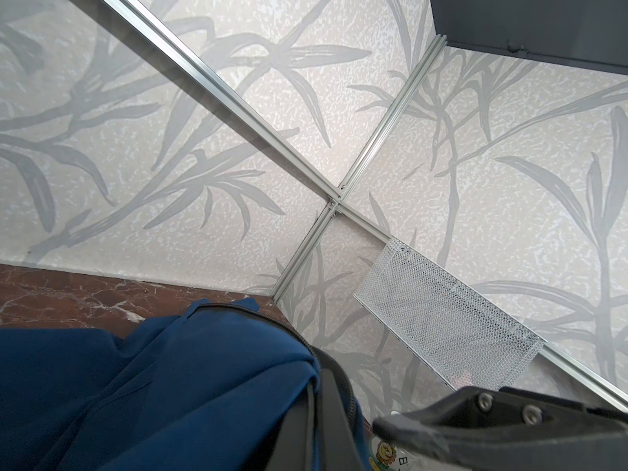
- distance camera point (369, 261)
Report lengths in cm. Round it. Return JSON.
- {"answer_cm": 79}
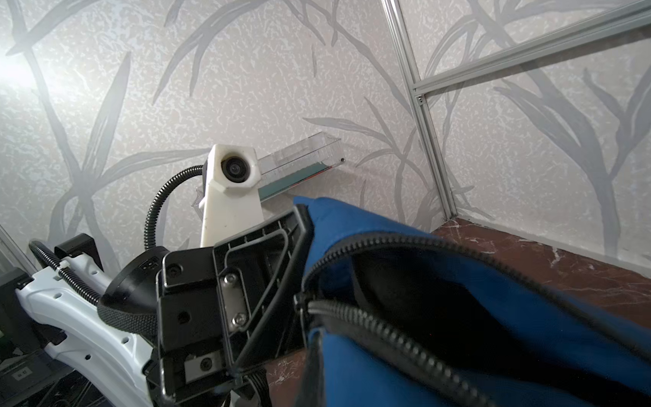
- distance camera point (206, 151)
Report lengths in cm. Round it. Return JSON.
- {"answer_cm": 63}
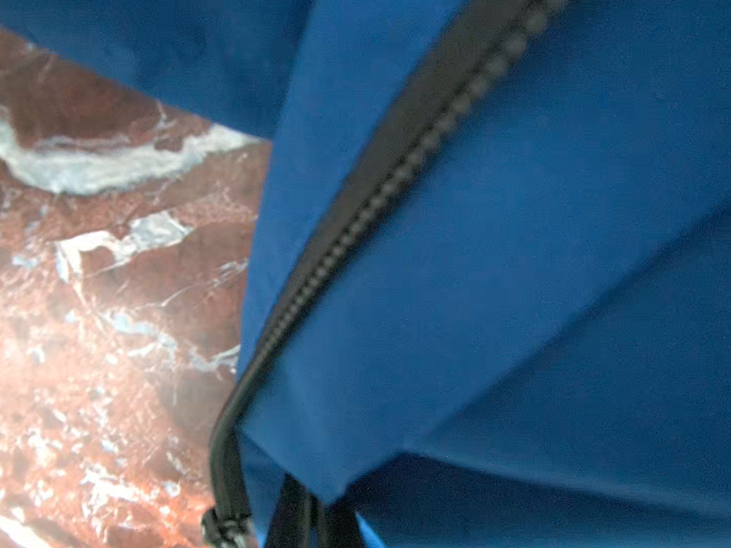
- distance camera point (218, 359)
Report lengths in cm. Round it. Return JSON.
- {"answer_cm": 9}
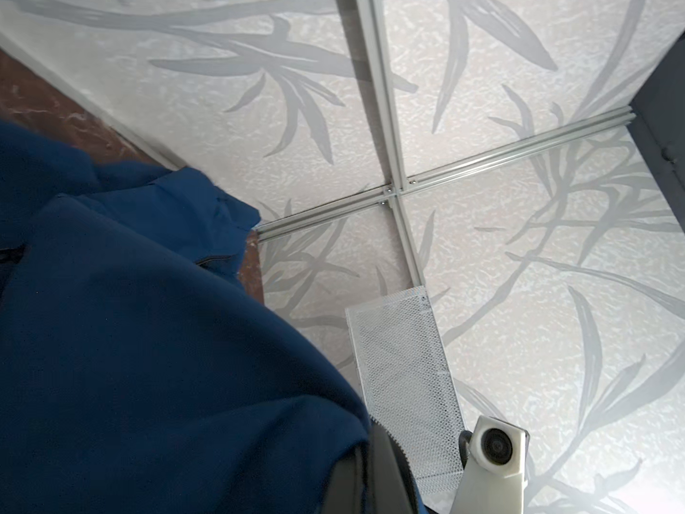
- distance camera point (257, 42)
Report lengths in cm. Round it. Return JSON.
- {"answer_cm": 45}
